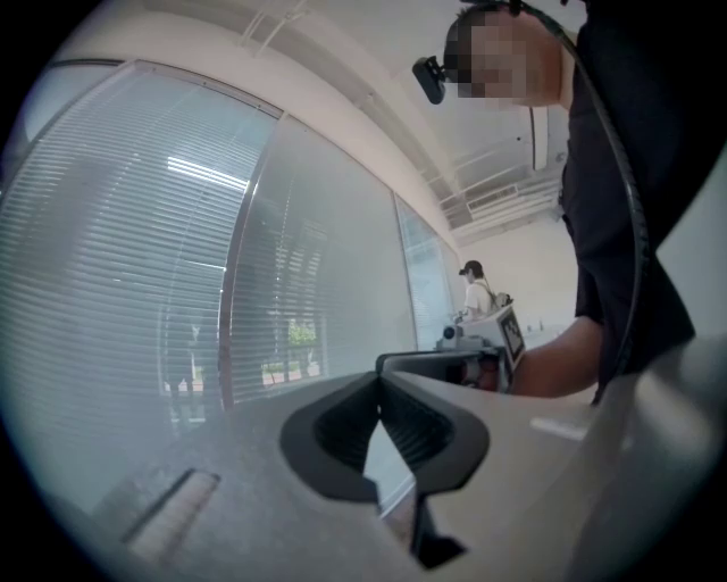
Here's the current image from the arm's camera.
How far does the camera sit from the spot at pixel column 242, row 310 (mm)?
411 millimeters
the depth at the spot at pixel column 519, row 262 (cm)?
207.6 centimeters
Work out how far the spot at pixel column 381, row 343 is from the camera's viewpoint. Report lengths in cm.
78.6 centimeters
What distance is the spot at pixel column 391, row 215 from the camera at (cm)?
114.2 centimeters
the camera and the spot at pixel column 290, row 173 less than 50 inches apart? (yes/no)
yes
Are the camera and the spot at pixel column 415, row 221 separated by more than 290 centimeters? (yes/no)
no
